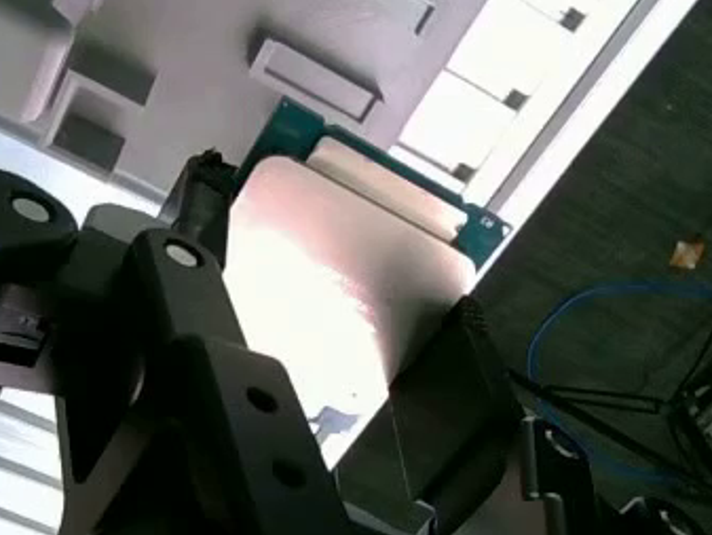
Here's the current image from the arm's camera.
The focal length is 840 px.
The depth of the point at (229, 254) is 15 centimeters.
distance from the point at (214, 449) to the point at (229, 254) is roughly 7 centimeters
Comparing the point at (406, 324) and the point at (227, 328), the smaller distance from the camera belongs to the point at (227, 328).
